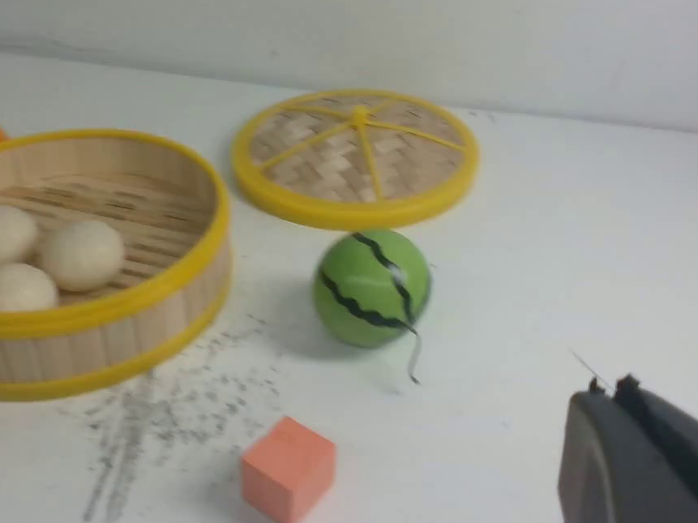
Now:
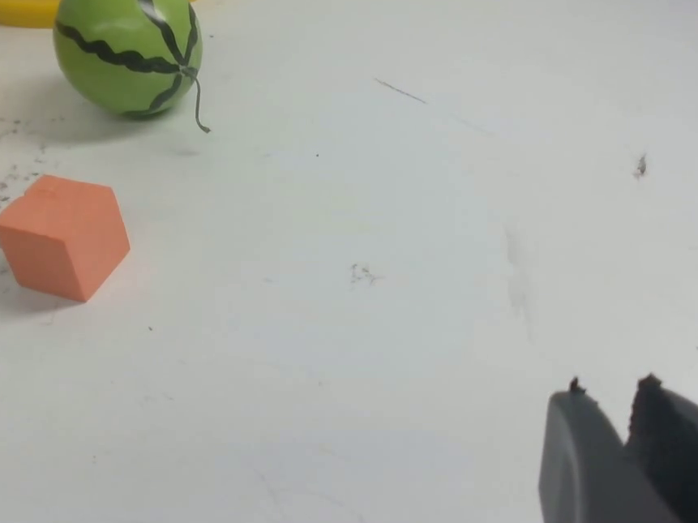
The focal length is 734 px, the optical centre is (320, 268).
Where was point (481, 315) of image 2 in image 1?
out of view
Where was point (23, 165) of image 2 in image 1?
[261, 369]
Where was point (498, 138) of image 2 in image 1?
hidden
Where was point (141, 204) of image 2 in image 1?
[350, 442]
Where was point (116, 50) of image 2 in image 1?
[362, 308]
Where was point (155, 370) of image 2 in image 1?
out of view
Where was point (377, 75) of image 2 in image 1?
[580, 352]
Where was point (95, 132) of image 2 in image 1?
[323, 350]
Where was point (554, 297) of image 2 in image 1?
out of view
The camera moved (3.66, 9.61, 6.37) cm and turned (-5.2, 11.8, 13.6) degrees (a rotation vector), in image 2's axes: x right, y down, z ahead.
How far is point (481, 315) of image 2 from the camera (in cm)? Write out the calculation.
In image 1: out of view, so can't triangulate
Depth: about 29.6 cm
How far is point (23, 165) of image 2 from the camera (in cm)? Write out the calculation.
In image 1: (261, 369)
Lens distortion: small
With the camera's turn undone = (261, 369) rotated by (5.2, -11.8, -13.6) degrees = (125, 334)
Disparity in y = 334 - 165 = 169 px
Pixels from centre = 334 - 268 = 66 px
Depth = (focal length * move down - pixels from centre * move ahead) / disparity = (734 * 9.61 - 66 * 6.37) / 169 = (7053.74 - 420.42) / 169 = 6633.32 / 169 = 39.3 cm
